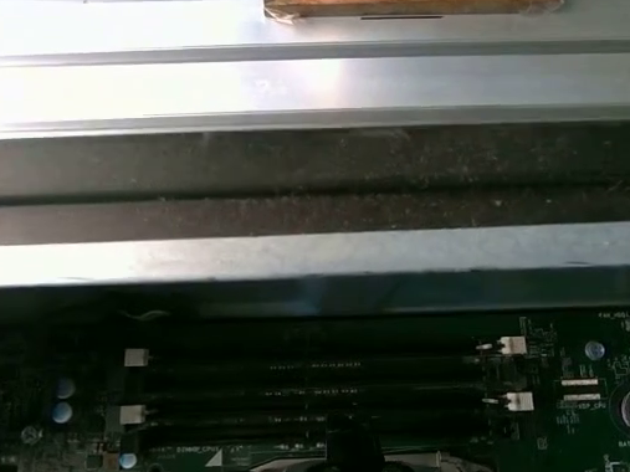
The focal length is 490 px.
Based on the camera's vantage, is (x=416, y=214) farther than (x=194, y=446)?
No

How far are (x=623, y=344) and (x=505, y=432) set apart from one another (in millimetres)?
63

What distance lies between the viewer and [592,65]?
257 millimetres

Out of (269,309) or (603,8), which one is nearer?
(269,309)

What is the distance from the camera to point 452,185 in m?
0.06

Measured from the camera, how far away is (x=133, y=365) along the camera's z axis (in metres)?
0.18

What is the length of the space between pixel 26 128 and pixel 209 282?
0.803 feet

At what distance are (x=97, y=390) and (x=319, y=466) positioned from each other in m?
0.12

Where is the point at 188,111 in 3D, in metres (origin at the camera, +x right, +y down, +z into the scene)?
(-0.065, -0.064, 0.255)

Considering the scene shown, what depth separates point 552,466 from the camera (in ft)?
0.62

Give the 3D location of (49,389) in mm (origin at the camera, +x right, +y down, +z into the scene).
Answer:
(-108, 62, 198)

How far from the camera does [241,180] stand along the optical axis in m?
0.06

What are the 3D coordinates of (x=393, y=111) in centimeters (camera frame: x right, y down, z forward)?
(4.0, -6.4, 25.2)

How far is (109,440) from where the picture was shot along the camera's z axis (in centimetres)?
19.2

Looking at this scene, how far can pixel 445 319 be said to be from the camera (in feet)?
0.67

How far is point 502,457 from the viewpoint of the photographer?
7.44 inches

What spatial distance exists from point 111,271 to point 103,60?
0.24m

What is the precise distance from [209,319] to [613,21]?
26.3cm

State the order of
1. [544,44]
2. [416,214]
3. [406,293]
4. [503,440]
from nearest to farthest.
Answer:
[416,214] < [406,293] < [503,440] < [544,44]

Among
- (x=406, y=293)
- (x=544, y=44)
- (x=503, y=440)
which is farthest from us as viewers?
(x=544, y=44)

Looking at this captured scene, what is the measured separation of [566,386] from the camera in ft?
0.64

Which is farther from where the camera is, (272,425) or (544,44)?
(544,44)
